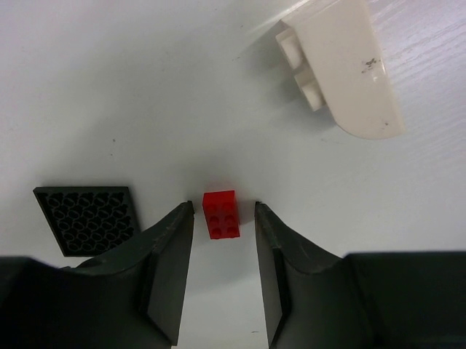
To move the small black studded plate at (91, 219) farther from the frame's centre, would a right or left pan of the camera help?

right

Would a gripper nudging the small black studded plate at (91, 219) straight to the image's closest side edge push it right or left?

left

